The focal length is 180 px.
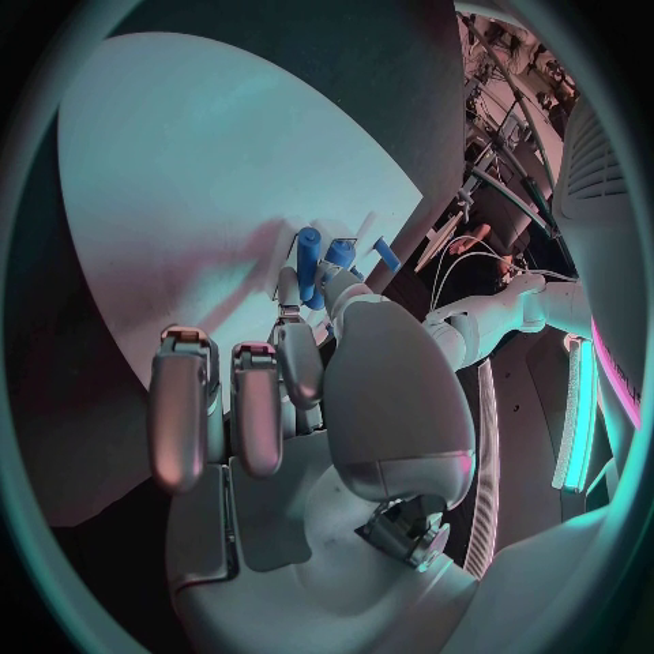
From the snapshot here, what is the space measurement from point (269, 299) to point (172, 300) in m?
0.09

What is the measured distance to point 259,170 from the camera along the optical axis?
7.6 centimetres

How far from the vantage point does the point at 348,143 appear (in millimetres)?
98

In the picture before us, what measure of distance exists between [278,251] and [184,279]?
2.53 inches

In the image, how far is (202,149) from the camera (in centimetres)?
5.0

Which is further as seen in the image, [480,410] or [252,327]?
[480,410]

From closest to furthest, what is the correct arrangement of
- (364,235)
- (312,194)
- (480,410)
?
1. (312,194)
2. (364,235)
3. (480,410)

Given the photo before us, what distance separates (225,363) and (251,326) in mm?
48

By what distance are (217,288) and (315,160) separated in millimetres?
90

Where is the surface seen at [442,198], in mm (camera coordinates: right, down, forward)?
(316, -270, 377)

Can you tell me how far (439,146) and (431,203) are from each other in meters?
0.18

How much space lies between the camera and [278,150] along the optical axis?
0.07 metres

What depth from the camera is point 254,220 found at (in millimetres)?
96

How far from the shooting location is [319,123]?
7.6cm

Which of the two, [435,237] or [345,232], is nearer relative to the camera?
[345,232]

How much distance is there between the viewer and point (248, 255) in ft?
0.37

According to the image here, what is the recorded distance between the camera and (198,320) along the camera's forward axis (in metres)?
0.11

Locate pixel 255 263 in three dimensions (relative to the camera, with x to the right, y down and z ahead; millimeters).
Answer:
(-46, -35, 122)

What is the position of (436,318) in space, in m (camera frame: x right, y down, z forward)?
(0.235, -0.014, 0.333)

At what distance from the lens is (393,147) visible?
0.420ft

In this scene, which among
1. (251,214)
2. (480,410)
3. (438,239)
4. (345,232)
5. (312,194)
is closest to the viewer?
(251,214)

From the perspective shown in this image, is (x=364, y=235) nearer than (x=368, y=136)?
No

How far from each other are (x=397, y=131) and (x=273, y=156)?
0.12 m
